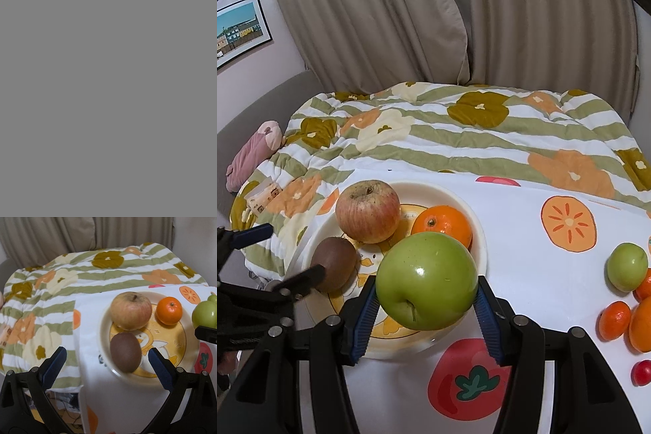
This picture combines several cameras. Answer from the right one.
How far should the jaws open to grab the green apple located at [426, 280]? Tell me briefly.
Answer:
Something like 53 mm.
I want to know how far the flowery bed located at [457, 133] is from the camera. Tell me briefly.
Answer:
664 mm from the camera.
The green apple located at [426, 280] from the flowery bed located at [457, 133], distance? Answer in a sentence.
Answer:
It's about 688 mm.
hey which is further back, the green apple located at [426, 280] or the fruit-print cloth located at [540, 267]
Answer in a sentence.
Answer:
The fruit-print cloth is the farther one.
